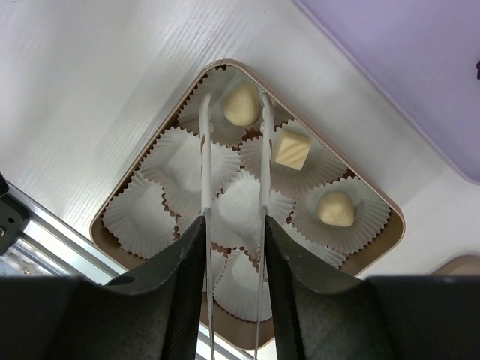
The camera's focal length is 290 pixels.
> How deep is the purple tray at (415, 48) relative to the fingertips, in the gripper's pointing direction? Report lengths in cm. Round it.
13 cm.
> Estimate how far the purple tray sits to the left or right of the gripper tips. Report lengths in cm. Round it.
Right: 14 cm.
